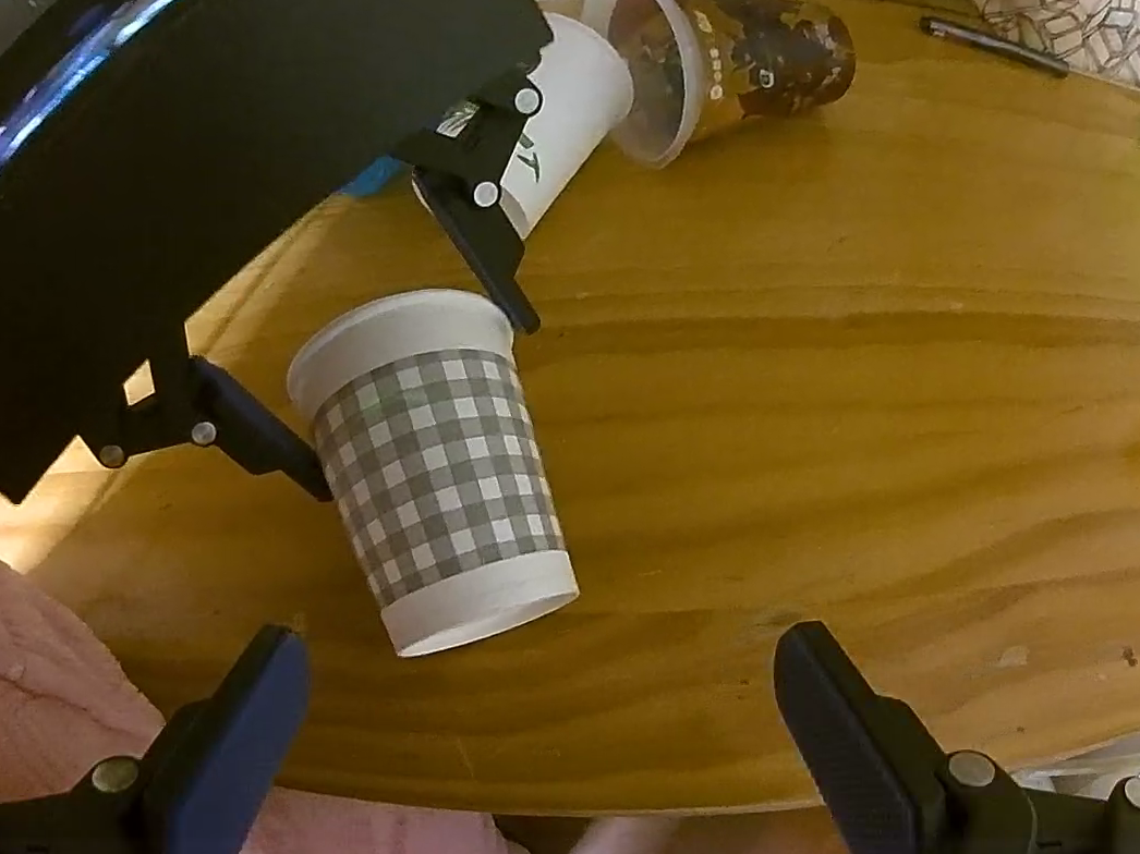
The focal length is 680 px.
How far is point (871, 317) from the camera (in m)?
0.23
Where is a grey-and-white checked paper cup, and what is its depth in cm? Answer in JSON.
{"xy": [410, 390], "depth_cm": 16.3}
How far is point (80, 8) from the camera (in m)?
0.07
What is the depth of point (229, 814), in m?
0.08
